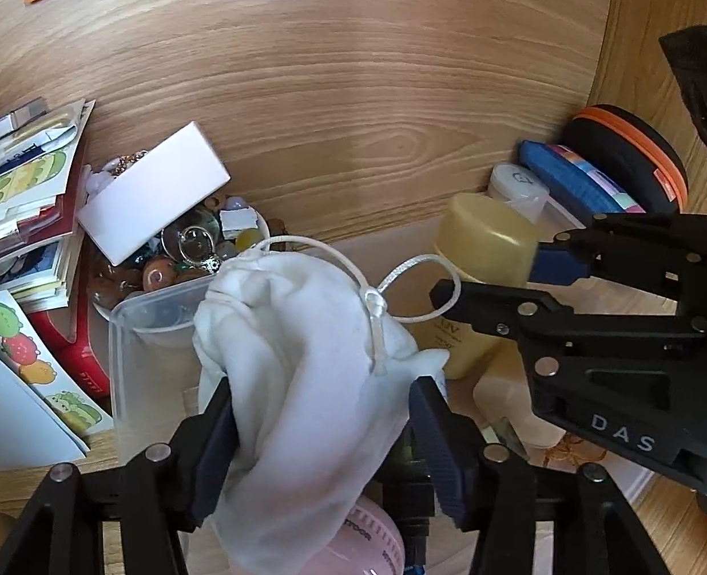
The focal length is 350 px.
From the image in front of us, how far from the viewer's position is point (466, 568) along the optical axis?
0.397 ft

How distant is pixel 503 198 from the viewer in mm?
319

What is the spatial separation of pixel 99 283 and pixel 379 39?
22.8 cm

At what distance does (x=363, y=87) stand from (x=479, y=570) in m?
0.258

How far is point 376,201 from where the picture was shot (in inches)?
11.64

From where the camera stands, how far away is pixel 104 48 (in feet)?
0.399

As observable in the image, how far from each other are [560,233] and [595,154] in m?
0.248

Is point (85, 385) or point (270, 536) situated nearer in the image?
point (270, 536)

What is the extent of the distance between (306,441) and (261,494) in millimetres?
19

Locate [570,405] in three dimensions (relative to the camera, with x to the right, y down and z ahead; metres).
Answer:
(0.057, 0.030, 0.075)

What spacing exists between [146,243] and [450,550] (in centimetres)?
21.4

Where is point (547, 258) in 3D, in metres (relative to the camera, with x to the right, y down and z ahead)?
(0.084, -0.013, 0.135)

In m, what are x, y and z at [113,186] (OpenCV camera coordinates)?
(-0.104, -0.045, 0.124)

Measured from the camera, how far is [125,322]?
0.393ft

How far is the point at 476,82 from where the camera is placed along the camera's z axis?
0.834ft

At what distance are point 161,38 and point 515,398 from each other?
257 mm

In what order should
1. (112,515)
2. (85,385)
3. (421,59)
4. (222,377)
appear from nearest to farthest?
(112,515), (222,377), (85,385), (421,59)

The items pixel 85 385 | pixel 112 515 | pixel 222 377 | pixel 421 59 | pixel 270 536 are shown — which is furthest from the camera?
pixel 421 59

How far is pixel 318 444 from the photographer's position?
0.085 m

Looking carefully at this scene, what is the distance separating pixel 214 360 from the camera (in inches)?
4.01

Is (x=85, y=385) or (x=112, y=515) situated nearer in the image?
(x=112, y=515)

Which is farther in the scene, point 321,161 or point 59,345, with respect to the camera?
point 321,161

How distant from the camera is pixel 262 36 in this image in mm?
165
